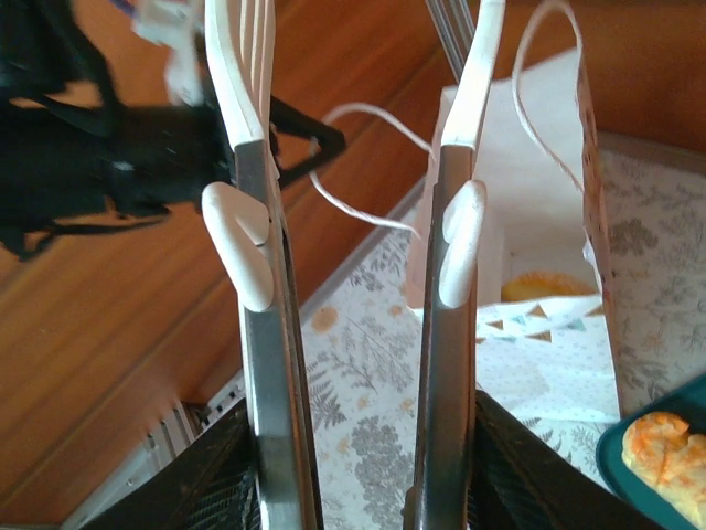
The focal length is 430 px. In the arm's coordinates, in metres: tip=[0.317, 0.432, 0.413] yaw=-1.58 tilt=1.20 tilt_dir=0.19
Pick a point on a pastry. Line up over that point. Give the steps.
Pastry: pixel (662, 443)
Spot straight below the gripper: (363, 412)
Error right in the picture ≈ 0.092 m
Error up in the picture ≈ 0.070 m (as if seen from straight overhead; perspective puts the point's pixel below the landing spot)
Picture right, in the arm's axes = (cos(yaw), sin(yaw)) = (cos(-1.58), sin(-1.58)) = (-0.009, -1.000)
Picture up, in the arm's axes = (-sin(yaw), cos(yaw)) = (1.000, -0.009)
Move = error right · picture right + error up · picture up = 0.092 · (-0.009, -1.000) + 0.070 · (1.000, -0.009) = (0.069, -0.093) m
New position = tip + move = (0.317, 0.432) + (0.069, -0.093) = (0.386, 0.339) m
Length of the move = √(0.069² + (-0.093)²) = 0.116 m
Lined up already (within 0.02 m)? 0.116 ≥ 0.02, so no
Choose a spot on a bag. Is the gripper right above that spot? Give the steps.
Bag: pixel (530, 188)
Spot straight below the gripper: (363, 412)
Error right in the picture ≈ 0.063 m
Error up in the picture ≈ 0.289 m
Picture right, in the arm's axes = (cos(yaw), sin(yaw)) = (cos(-1.58), sin(-1.58)) = (-0.009, -1.000)
Picture up, in the arm's axes = (-sin(yaw), cos(yaw)) = (1.000, -0.009)
Move = error right · picture right + error up · picture up = 0.063 · (-0.009, -1.000) + 0.289 · (1.000, -0.009) = (0.288, -0.066) m
New position = tip + move = (0.317, 0.432) + (0.288, -0.066) = (0.605, 0.366) m
Length of the move = √(0.288² + (-0.066)²) = 0.295 m
Lined up (within 0.02 m)? 0.295 ≥ 0.02, so no
